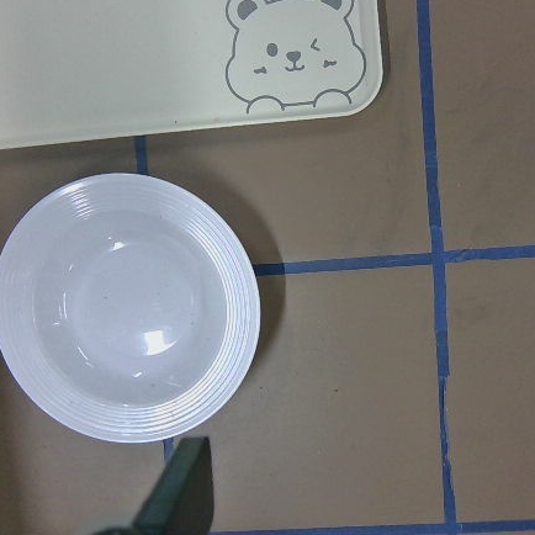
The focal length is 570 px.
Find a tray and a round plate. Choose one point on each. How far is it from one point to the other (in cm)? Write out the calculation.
Tray: pixel (75, 42), depth ≈ 47.7 cm
Round plate: pixel (128, 312), depth ≈ 49.5 cm
Difference across the image ≈ 23.1 cm
Depth difference = 49.5 - 47.7 = 1.8 cm
Distance = sqrt(difference across the image^2 + depth difference^2) = sqrt(23.1^2 + 1.8^2) = 23.2 cm
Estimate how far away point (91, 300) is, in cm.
49.4
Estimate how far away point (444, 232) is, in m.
0.479
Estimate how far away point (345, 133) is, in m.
0.475
